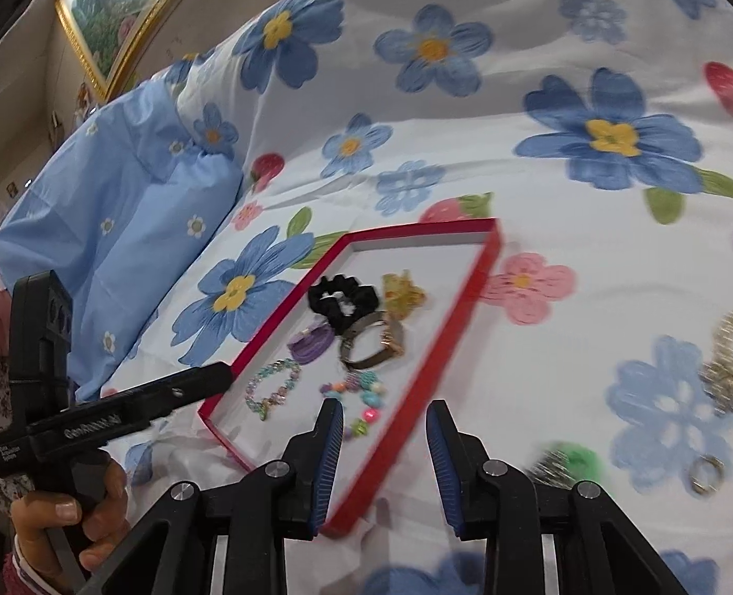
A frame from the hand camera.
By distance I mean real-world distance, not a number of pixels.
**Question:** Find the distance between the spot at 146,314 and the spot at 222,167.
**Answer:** 381 mm

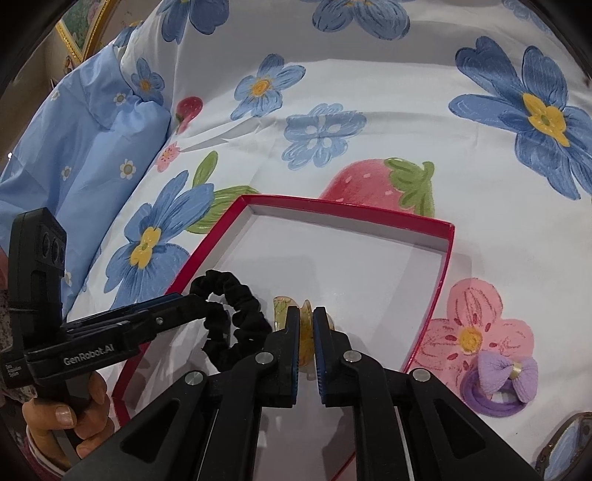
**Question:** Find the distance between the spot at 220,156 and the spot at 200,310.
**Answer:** 260 mm

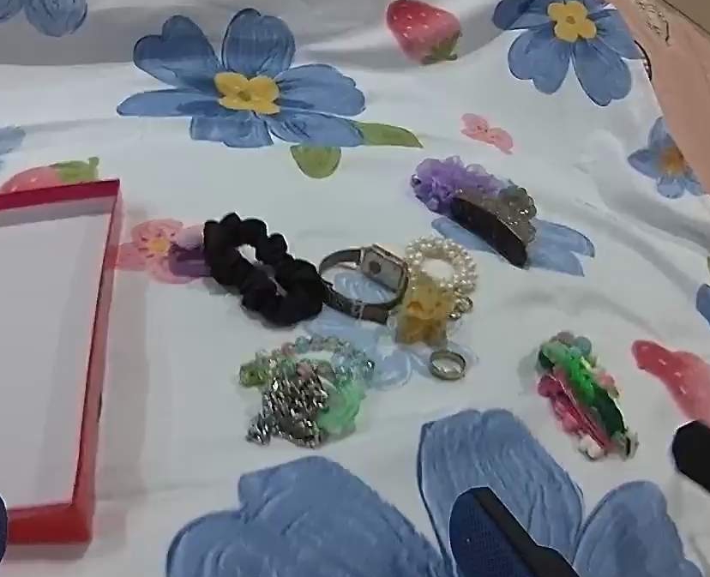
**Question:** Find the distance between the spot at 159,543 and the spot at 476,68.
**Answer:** 727 mm

